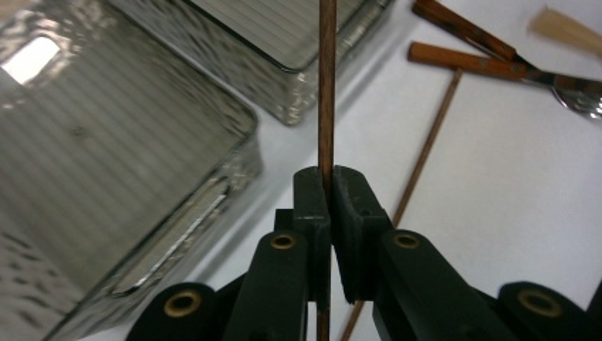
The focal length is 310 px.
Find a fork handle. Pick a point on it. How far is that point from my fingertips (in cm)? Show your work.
Where the fingertips would meet: at (327, 191), depth ≈ 11.4 cm
Fork handle: at (425, 53), depth ≈ 26.1 cm
Ahead = object depth − fingertip depth = 26.1 − 11.4 = 14.7 cm
Right of the fingertips ≈ 9.6 cm
Down from the fingertips ≈ -10.7 cm
Distance = √(ahead² + right² + down²) = √(14.7² + 9.6² + (-10.7)²) = 20.6 cm
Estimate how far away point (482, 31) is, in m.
0.268
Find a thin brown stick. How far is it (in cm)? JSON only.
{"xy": [443, 107], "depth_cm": 25.5}
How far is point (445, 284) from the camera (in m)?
0.057
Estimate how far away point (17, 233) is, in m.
0.210
